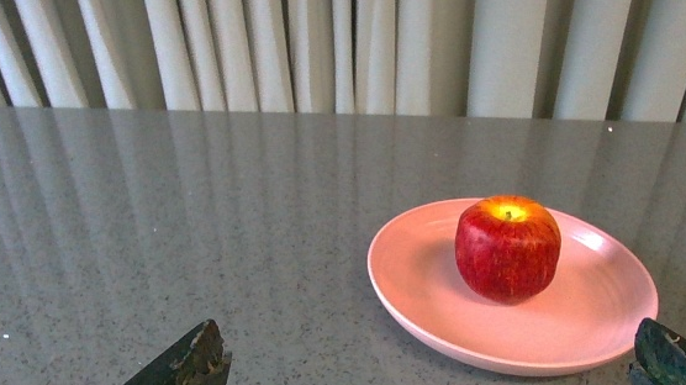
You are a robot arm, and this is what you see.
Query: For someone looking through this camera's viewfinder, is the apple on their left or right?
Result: right
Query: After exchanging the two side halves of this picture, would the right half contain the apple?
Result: no
